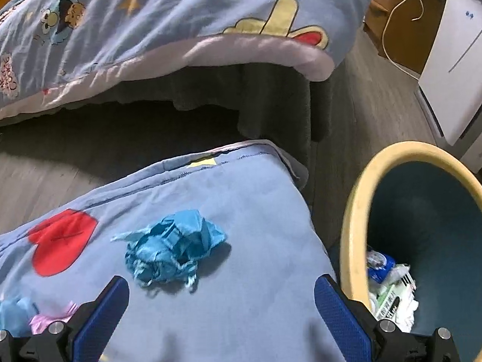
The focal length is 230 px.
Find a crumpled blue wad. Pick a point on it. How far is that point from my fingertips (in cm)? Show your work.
Where the fingertips would meet: pixel (223, 279), depth ~ 12.9 cm
Crumpled blue wad: pixel (172, 249), depth ~ 15.2 cm
Forward = object depth - fingertip depth = 15.2 - 12.9 = 2.3 cm
Right of the fingertips ~ -3.4 cm
Down from the fingertips ~ -1.4 cm
Total distance = sqrt(forward**2 + right**2 + down**2) = sqrt(2.3**2 + (-3.4)**2 + (-1.4)**2) = 4.3 cm
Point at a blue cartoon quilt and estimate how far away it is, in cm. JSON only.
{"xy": [134, 33], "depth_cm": 21.2}
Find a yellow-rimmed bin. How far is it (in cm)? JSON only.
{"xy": [360, 210], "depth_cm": 14.6}
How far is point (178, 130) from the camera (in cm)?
54.7
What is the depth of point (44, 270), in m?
0.178
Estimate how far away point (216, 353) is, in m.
0.144
